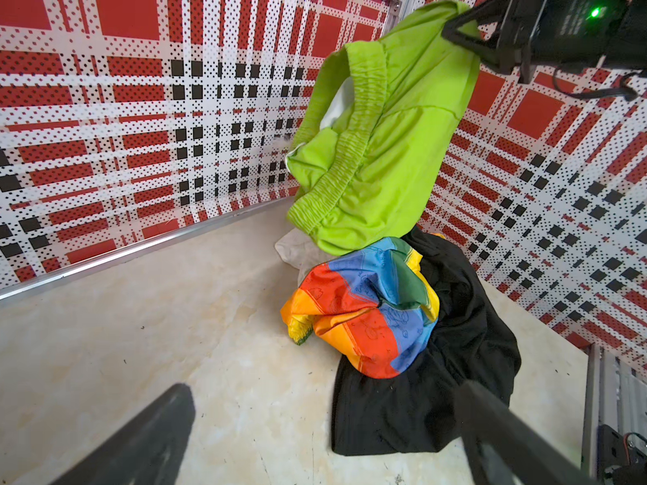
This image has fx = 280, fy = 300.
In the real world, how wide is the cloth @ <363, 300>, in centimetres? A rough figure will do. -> Roughly 20cm.
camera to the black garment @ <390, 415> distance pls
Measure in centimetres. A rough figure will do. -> Looks like 39cm.
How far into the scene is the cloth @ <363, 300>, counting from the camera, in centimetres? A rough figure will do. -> Looks like 40cm.
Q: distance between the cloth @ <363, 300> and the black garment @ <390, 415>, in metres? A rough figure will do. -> 0.16m
